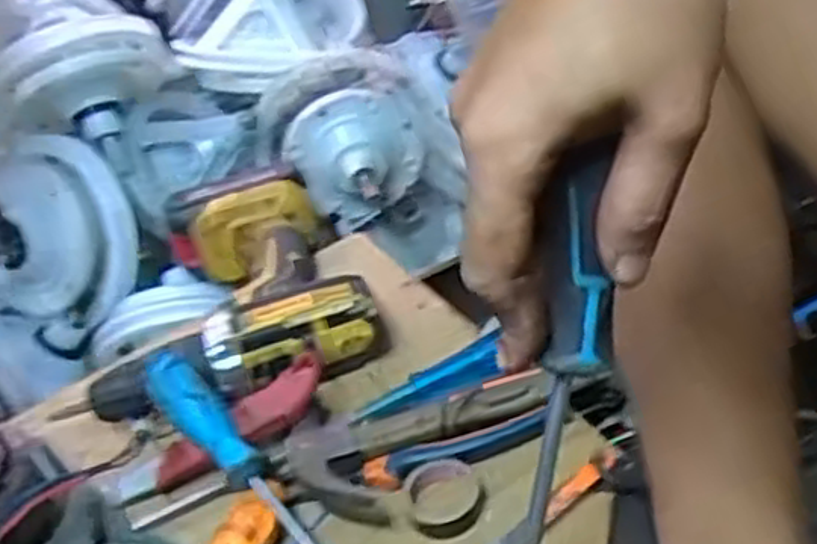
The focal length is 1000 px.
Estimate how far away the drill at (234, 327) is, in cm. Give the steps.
Edges: (86, 395), (387, 325)
Actual size parallel to the image plane ≈ 22.4 cm
Size in the image = sqrt((387 - 86)^2 + (395 - 325)^2) = 309 px
Distance = focal length * actual size / size in the image = 1000 * 22.4 / 309 = 72.5 cm
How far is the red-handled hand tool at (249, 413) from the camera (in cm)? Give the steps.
Edges: (153, 492), (321, 365)
Actual size parallel to the image plane ≈ 13.3 cm
Size in the image = sqrt((321 - 153)^2 + (492 - 365)^2) = 211 px
Distance = focal length * actual size / size in the image = 1000 * 13.3 / 211 = 63.0 cm
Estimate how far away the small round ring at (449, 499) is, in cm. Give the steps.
Edges: (403, 495), (487, 495)
Actual size parallel to the image plane ≈ 5.0 cm
Size in the image = 487 - 403 = 84 px
Distance = focal length * actual size / size in the image = 1000 * 5.0 / 84 = 59.5 cm
